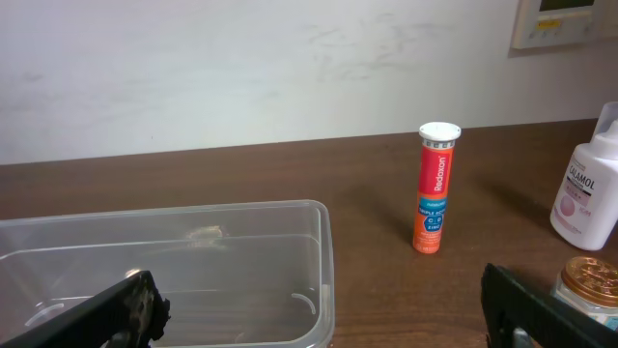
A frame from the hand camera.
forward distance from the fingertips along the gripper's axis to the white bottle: 19.3 centimetres
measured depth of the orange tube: 29.3 centimetres
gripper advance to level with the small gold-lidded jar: 10.3 centimetres
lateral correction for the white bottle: 26.6 centimetres right
